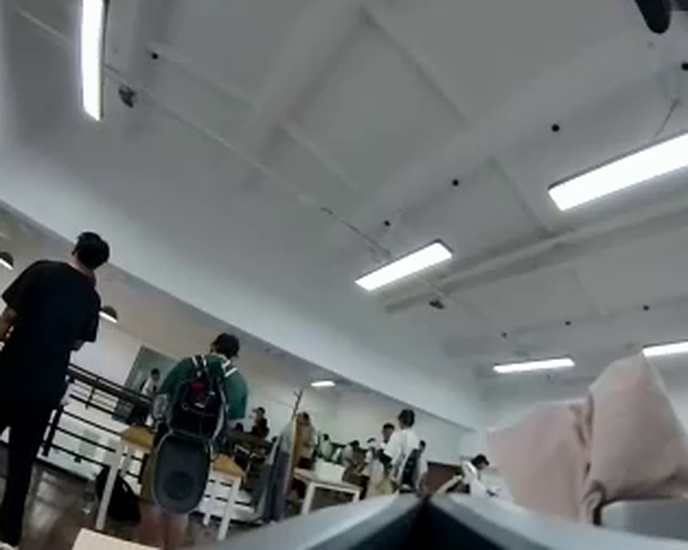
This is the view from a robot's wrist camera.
Input: Check which of the spot at (296, 178) and the spot at (643, 136) is farther from the camera.
Output: Of the spot at (296, 178) and the spot at (643, 136), the camera is farther from the spot at (296, 178).
Input: What depth would a depth sensor at the camera report for the spot at (601, 117) in metres? Round it.
Output: By my estimate, the spot at (601, 117) is 1.9 meters from the camera.
Input: From the camera, how far is the spot at (675, 296) in metres? Round it.
Output: Looking through the camera, the spot at (675, 296) is about 2.5 meters away.
Input: Range to the spot at (325, 299) in metres? Round it.
Output: By my estimate, the spot at (325, 299) is 4.5 meters from the camera.
Input: Range to the spot at (531, 196) in metres? Round it.
Output: The image puts the spot at (531, 196) at a depth of 2.7 meters.
